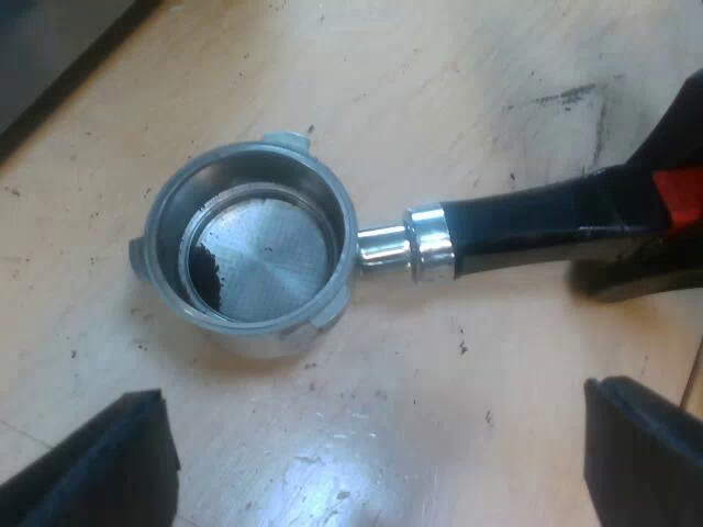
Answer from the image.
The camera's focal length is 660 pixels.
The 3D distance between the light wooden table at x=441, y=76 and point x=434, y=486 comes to 173mm.
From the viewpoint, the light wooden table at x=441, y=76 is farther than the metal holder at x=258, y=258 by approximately 68mm.
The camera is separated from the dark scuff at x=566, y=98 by 300mm.
